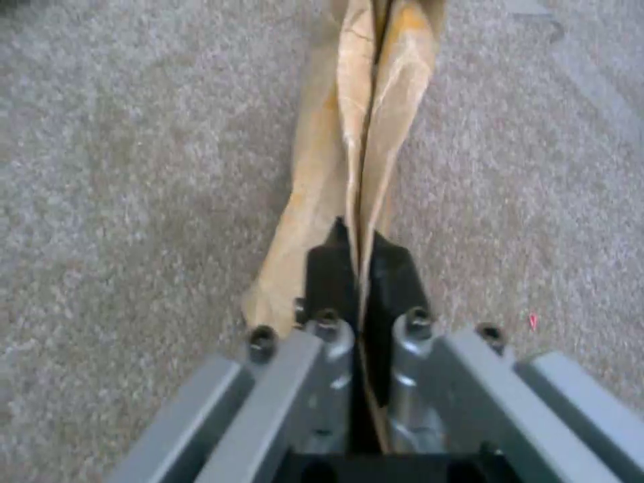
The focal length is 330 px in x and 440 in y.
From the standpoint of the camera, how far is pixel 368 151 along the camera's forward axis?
0.445ft

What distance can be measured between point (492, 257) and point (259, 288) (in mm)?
138

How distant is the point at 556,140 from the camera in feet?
0.820

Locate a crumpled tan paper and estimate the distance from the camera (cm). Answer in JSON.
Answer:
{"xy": [355, 134], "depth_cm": 13.8}

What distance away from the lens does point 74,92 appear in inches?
5.92

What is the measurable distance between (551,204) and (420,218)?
0.355 feet

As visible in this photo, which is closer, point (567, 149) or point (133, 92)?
point (133, 92)

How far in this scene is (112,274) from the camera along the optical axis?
130 millimetres

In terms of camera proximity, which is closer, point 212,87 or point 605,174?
point 212,87

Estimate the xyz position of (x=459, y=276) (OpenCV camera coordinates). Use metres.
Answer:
(0.076, 0.014, 0.180)

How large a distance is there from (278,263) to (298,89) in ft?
0.299

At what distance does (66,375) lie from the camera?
0.115 m

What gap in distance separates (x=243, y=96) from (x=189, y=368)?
0.111m

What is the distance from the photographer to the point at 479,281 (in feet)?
0.599

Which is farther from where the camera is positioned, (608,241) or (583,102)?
(583,102)

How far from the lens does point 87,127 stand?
0.481 ft

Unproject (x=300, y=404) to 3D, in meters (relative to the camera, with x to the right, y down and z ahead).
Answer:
(-0.005, 0.026, 0.070)

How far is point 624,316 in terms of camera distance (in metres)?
0.206
